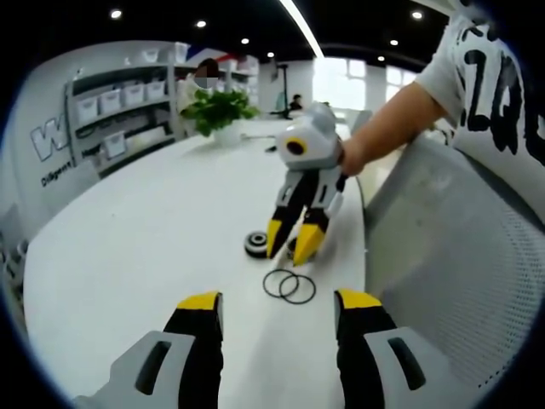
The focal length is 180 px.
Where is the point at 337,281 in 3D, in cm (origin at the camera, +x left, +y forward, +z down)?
(-7.9, 21.1, 9.3)

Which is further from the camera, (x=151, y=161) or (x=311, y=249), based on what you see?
(x=151, y=161)

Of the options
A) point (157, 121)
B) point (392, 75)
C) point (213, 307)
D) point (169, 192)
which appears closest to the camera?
point (213, 307)

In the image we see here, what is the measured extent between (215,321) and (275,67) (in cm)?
245.1

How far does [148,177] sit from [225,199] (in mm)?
426

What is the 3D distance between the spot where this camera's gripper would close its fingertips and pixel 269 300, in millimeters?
93

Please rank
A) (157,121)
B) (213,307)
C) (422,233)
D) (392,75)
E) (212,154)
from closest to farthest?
(213,307) → (422,233) → (212,154) → (157,121) → (392,75)

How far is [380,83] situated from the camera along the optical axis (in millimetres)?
3089

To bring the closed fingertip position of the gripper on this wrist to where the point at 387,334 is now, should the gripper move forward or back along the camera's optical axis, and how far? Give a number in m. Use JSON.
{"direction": "back", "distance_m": 0.063}

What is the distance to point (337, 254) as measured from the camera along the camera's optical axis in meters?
0.250

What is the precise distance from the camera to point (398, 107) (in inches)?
8.71

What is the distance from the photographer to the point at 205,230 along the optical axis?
0.304 m

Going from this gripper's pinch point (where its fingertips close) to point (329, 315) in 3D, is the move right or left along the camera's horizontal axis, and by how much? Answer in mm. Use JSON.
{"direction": "right", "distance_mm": 57}

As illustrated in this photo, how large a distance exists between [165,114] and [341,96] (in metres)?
3.863

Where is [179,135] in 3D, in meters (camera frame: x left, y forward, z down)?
(1.315, 2.065, -1.007)

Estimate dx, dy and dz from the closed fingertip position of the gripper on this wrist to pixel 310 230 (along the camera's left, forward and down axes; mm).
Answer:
(-35, 84, -35)

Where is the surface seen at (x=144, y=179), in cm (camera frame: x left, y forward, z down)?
(50.4, 55.5, -11.4)

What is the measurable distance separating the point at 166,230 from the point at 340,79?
4.848m

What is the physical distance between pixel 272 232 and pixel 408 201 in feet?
0.720

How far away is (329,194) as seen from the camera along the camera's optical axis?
0.695 ft

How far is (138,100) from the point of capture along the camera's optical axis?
4.517ft

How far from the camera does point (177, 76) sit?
1.921 meters

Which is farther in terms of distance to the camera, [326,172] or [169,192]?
[169,192]

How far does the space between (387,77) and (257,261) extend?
16.682ft

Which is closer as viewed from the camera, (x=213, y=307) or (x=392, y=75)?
(x=213, y=307)

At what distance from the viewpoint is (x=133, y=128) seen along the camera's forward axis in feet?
5.643

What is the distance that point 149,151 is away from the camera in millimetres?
1947
